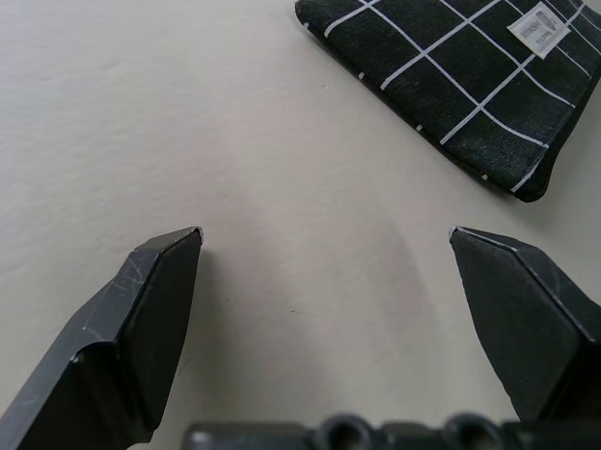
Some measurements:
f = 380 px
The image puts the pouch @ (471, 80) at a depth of 0.168 m.
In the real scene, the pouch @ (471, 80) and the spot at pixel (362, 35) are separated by 0.052 m, point to point.
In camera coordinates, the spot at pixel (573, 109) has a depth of 0.176 m.
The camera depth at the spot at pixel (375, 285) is 0.123 m.
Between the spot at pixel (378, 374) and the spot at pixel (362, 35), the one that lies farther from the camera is the spot at pixel (362, 35).
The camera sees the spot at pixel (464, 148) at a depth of 0.153 m.
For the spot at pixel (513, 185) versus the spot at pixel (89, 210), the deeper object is the spot at pixel (513, 185).
